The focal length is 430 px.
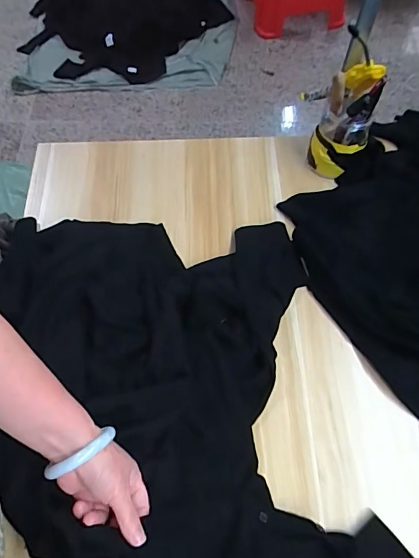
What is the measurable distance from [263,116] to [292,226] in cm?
138.1

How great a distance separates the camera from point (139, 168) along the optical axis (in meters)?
0.73

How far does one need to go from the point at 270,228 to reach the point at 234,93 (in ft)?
4.71

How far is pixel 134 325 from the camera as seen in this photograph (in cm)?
53.6

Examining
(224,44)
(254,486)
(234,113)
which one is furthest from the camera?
(224,44)

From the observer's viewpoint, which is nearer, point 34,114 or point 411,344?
point 411,344

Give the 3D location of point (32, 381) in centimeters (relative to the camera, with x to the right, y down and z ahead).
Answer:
(-14.9, 8.6, 35.8)

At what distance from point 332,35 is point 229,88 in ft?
1.99

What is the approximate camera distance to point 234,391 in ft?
1.79

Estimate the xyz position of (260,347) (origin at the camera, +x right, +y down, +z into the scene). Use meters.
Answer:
(0.069, 0.091, 0.567)

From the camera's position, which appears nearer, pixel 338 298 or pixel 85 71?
pixel 338 298

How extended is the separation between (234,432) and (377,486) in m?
0.18

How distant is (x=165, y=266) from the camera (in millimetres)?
609

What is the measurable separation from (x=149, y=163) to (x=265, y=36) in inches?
66.17

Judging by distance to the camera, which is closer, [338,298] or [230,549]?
[230,549]

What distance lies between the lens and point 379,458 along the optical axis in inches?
20.77

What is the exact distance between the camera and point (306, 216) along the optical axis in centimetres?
63.9

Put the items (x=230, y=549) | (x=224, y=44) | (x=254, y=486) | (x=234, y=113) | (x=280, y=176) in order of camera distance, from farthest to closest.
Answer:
(x=224, y=44), (x=234, y=113), (x=280, y=176), (x=254, y=486), (x=230, y=549)

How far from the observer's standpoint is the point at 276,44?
2.01 metres

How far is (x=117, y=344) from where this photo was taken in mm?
512

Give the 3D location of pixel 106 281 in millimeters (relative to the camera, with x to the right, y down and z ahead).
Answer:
(-138, 4, 571)

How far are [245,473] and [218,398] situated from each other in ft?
0.30

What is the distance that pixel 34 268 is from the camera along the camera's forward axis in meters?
0.58
